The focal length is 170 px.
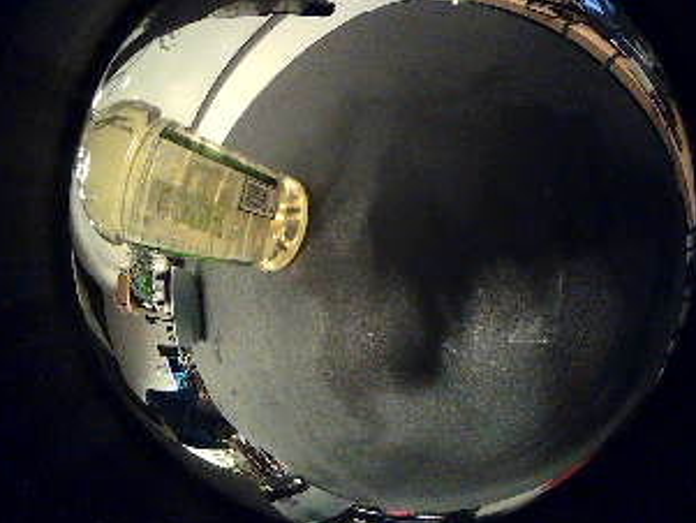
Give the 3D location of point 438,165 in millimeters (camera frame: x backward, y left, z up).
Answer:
(-76, -47, 49)

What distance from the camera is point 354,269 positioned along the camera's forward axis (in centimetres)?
10.3

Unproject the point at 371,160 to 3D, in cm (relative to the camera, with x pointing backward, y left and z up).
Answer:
(-10.2, -1.4, 6.4)

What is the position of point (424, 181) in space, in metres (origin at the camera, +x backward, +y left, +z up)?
(-0.081, -0.040, 0.041)

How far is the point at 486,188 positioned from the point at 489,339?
70 millimetres

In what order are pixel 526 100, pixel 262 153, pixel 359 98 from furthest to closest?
pixel 262 153 → pixel 359 98 → pixel 526 100

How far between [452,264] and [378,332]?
0.051 meters

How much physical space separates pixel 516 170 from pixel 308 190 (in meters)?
0.140

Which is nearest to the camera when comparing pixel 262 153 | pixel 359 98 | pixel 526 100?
pixel 526 100

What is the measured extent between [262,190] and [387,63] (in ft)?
0.559

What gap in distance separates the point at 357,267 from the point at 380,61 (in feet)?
0.672

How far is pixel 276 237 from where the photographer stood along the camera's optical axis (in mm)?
109

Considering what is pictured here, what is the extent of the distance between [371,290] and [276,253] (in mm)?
67

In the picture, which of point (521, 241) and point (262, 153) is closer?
point (521, 241)

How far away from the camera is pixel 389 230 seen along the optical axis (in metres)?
0.092

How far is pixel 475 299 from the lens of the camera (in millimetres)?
66

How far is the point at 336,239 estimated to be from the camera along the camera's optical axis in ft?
0.369

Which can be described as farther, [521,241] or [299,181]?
[299,181]

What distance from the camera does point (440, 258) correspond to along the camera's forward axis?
0.248 feet

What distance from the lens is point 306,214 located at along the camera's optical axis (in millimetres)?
125

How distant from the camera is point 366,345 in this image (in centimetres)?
9.7

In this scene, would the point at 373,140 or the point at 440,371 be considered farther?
the point at 373,140

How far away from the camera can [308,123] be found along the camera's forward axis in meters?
0.154
